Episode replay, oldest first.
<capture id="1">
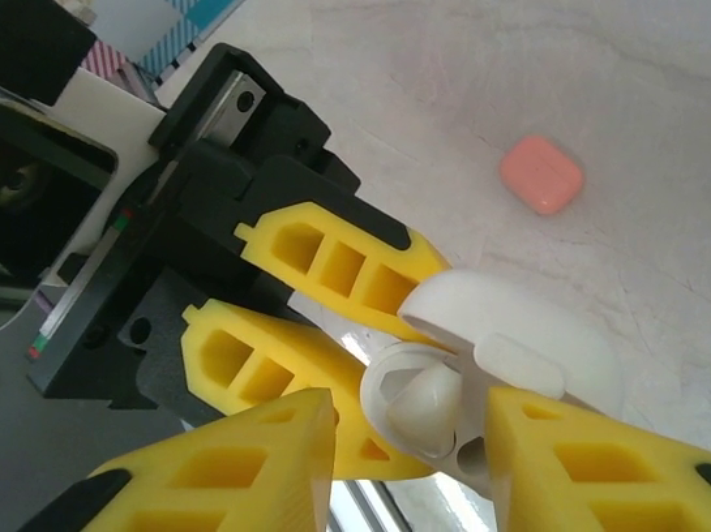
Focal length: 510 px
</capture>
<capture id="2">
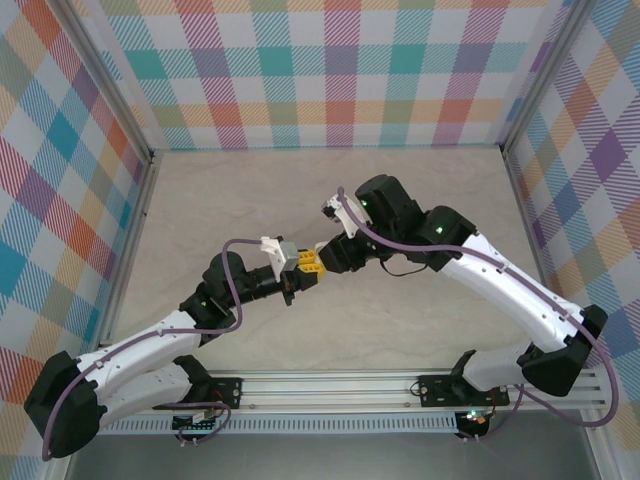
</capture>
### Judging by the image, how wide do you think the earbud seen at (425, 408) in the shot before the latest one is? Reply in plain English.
About 12 millimetres across.

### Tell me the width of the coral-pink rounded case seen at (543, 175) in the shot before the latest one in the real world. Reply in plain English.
I'd say 59 millimetres.

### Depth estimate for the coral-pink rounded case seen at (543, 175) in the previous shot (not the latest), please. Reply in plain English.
It's about 374 millimetres away.

